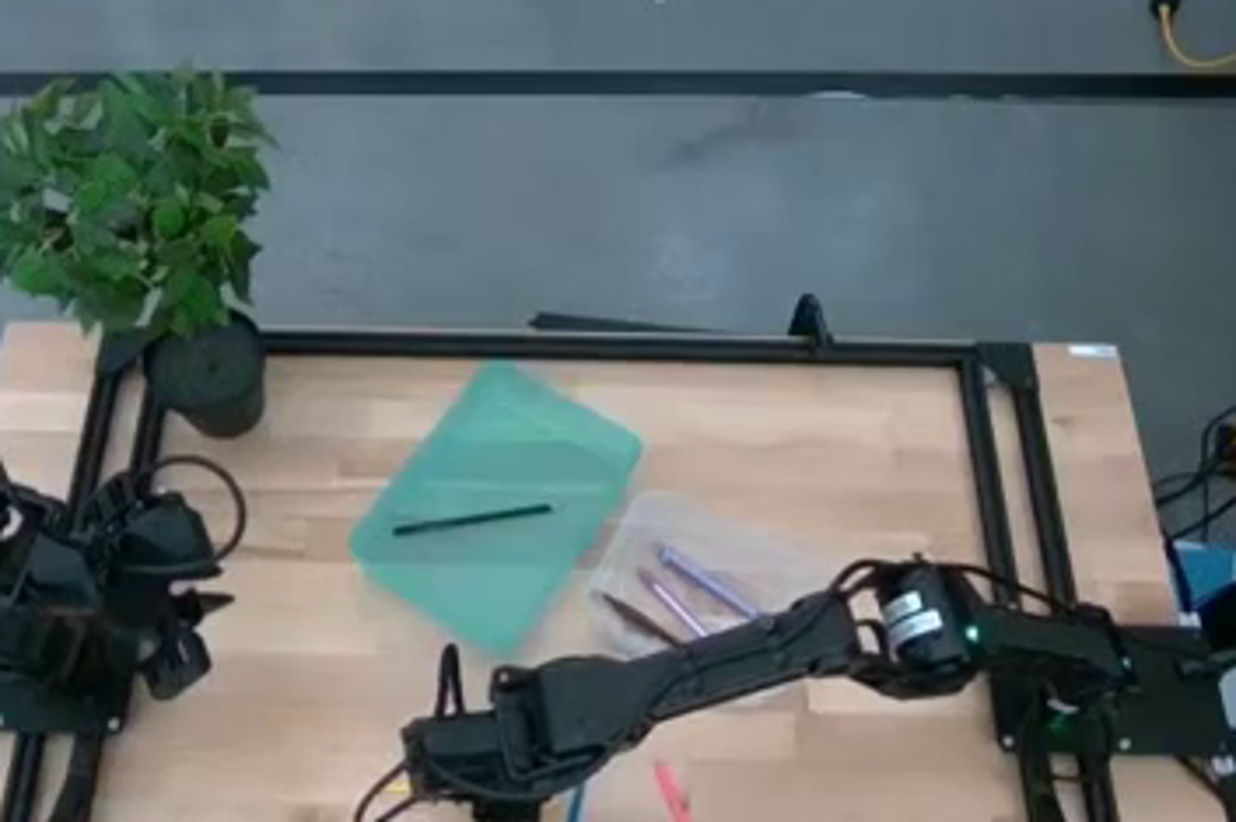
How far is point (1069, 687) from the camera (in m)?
0.901
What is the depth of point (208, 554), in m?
0.824
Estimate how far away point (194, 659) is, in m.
0.823
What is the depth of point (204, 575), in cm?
93.1
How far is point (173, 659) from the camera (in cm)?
82.5
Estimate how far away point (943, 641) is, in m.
0.730
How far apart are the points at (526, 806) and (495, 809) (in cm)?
2.7
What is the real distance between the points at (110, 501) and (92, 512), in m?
0.021
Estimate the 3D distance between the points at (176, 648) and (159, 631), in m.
0.030
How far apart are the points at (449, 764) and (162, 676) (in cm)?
22.5
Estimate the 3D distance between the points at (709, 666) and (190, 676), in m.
0.379
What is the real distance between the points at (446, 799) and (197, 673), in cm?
21.3
